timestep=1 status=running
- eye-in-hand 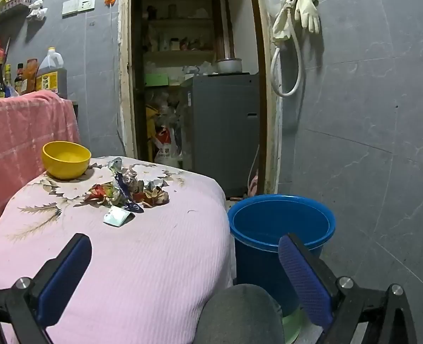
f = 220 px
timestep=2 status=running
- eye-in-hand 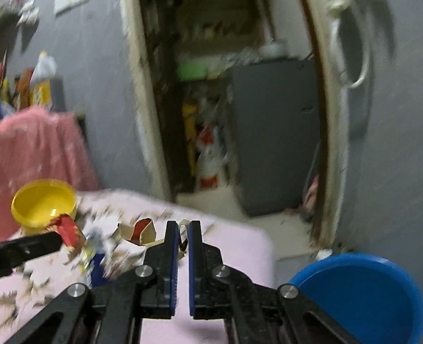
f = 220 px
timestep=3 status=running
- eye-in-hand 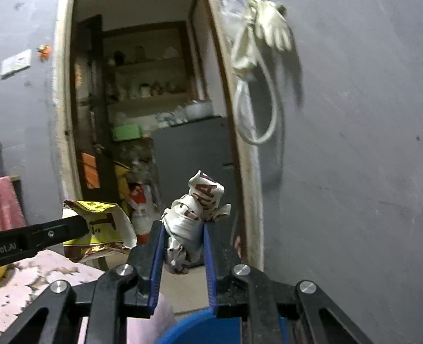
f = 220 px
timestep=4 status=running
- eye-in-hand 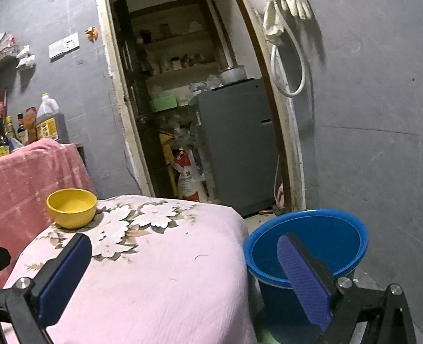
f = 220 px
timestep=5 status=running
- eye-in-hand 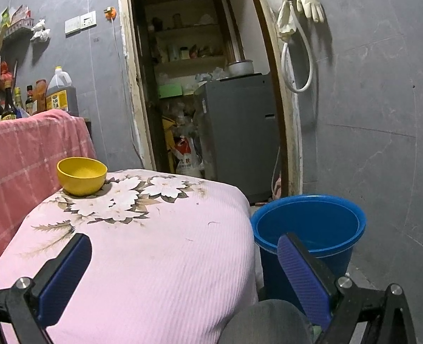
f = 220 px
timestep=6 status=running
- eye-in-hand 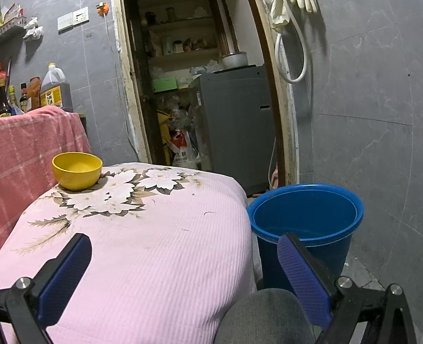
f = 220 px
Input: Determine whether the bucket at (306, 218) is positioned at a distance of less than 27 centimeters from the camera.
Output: no
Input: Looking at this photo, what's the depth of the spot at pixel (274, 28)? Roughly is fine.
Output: 77 centimeters
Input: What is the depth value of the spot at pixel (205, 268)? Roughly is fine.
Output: 24 centimeters
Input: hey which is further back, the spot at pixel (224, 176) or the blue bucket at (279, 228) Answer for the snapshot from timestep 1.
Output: the spot at pixel (224, 176)
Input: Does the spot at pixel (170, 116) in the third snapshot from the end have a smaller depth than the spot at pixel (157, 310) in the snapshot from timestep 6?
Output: no
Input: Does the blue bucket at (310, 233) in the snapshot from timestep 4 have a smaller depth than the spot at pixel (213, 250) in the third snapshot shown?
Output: no
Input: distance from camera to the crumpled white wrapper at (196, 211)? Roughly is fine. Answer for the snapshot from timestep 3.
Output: 12 centimeters
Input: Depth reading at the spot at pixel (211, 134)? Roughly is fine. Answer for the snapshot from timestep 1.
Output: 136 centimeters
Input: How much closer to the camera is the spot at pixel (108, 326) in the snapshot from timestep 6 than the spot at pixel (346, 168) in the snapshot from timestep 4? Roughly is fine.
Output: 62 centimeters
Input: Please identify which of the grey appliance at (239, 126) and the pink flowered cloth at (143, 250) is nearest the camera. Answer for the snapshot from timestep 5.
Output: the pink flowered cloth
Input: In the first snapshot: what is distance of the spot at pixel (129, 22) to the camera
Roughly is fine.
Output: 78 centimeters
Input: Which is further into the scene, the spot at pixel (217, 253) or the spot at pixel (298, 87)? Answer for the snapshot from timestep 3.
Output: the spot at pixel (298, 87)
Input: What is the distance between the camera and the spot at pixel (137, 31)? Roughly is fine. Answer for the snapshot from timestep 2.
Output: 61 centimeters
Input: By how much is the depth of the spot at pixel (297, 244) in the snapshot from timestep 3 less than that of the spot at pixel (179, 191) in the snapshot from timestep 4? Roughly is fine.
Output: 109 centimeters
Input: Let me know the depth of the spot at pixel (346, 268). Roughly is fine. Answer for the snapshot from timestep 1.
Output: 69 centimeters
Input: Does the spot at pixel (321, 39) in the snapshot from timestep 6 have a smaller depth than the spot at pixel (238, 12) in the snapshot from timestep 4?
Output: yes
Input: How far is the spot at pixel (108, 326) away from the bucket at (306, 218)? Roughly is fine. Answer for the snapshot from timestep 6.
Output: 54 centimeters
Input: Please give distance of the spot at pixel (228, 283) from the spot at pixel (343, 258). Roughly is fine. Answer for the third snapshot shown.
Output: 63 centimeters
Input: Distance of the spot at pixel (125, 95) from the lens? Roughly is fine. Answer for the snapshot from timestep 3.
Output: 187 centimeters
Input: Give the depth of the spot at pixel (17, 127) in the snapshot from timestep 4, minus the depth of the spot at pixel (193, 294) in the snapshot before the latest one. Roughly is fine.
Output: 54 centimeters
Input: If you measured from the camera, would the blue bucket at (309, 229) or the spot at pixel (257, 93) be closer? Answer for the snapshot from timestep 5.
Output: the blue bucket at (309, 229)
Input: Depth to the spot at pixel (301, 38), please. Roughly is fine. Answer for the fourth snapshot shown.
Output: 77 centimeters
